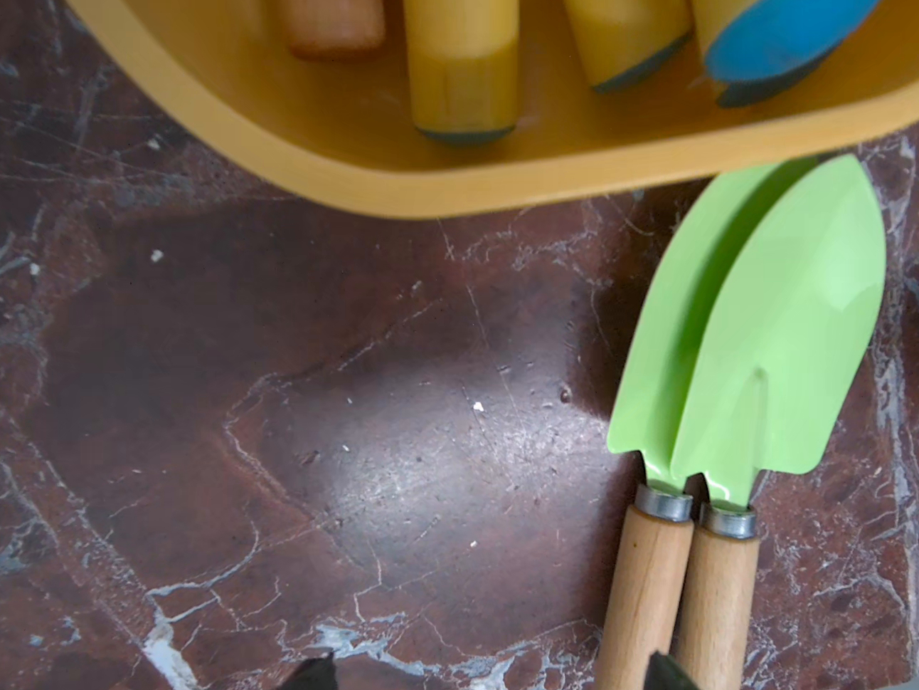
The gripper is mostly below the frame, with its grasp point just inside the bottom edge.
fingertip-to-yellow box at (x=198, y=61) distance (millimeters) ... 109
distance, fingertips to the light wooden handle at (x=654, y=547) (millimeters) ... 84
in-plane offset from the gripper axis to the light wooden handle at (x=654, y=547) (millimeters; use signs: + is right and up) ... 55, -21
